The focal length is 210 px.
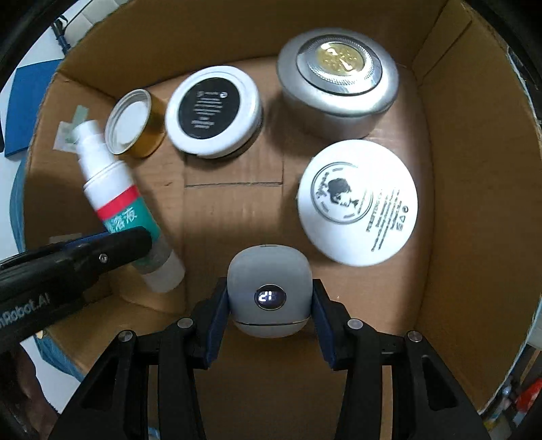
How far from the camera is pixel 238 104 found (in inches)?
4.43

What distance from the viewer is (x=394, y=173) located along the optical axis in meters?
0.086

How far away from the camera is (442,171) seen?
0.355 feet

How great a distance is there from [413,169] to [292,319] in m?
0.127

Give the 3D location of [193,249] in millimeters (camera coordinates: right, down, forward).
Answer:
(-59, 16, 155)

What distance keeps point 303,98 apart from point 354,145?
0.033 m

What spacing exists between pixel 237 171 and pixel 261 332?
10.7 cm

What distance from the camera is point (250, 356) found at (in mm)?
127

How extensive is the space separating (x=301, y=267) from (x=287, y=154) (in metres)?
0.081

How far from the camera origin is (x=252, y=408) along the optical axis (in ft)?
0.266

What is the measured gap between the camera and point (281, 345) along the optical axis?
5.49 inches

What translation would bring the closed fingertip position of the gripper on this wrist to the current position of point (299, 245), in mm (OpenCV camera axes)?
(19, -26, 11)

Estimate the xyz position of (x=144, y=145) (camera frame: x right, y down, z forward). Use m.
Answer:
(-0.104, -0.071, 0.141)

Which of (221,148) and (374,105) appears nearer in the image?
(374,105)

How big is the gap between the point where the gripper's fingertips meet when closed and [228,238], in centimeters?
4.8

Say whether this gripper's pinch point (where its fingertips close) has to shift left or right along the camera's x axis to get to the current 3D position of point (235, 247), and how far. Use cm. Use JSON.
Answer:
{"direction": "left", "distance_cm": 2.5}

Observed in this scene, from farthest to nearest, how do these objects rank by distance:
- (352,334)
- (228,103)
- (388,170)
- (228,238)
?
(228,238)
(228,103)
(388,170)
(352,334)

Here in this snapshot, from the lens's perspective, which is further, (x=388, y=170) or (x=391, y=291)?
(x=391, y=291)

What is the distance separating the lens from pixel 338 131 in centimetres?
10.2

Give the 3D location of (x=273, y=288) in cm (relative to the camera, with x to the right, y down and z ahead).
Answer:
(0.2, 2.7, 9.3)

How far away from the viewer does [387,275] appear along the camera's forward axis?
129mm

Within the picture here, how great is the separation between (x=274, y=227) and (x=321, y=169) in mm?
60

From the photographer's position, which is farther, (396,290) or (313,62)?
(396,290)

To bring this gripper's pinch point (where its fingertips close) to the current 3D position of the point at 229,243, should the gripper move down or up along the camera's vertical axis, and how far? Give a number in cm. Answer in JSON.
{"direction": "up", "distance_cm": 2.7}

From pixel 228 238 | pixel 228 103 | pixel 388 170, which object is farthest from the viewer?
pixel 228 238

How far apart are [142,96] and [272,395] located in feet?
0.765

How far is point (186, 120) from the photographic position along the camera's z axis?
0.119 metres
